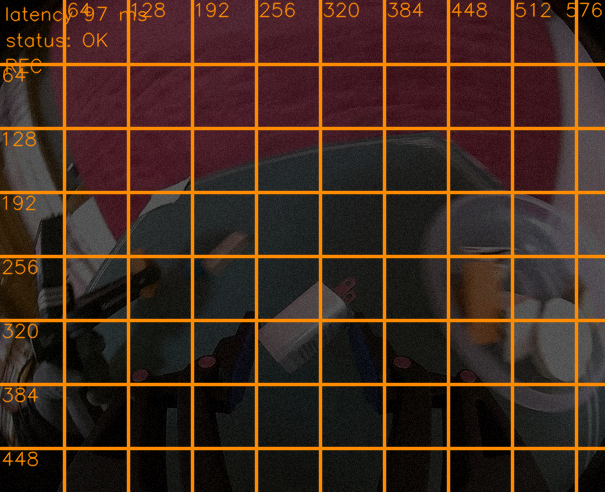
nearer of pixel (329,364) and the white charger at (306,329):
The white charger at (306,329)
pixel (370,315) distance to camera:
17.2 centimeters
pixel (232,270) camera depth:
25.3 centimeters
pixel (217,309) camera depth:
21.7 centimeters
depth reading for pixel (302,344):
10.2 centimeters
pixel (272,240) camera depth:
27.4 centimeters
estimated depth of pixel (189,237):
33.7 centimeters
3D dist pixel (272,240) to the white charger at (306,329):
18.3 centimeters
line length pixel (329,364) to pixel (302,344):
6.4 centimeters
